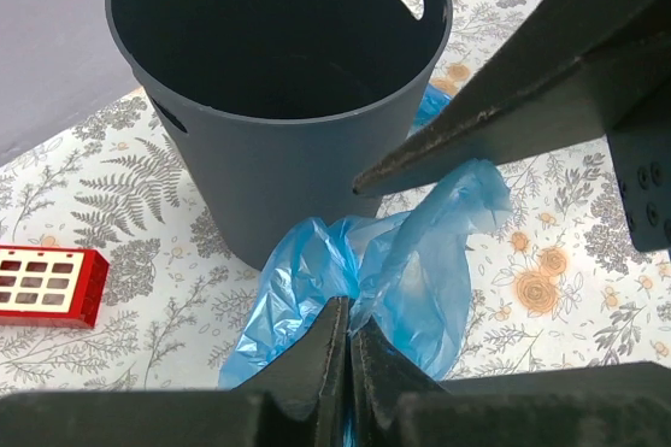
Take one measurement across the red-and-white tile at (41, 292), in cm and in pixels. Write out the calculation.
Actual size ~ 6.7 cm
Edges: (40, 324), (43, 247)
Size in the image = sqrt((43 - 40)**2 + (324 - 247)**2) = 77 px
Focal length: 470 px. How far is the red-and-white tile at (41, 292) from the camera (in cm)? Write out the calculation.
Distance from the camera = focal length * actual size / size in the image = 470 * 6.7 / 77 = 40.9 cm
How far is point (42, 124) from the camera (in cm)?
49.1
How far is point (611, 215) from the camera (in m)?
0.513
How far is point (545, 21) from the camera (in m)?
0.093
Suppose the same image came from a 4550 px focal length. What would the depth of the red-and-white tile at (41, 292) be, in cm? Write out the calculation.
Distance from the camera = focal length * actual size / size in the image = 4550 * 6.7 / 77 = 395.9 cm
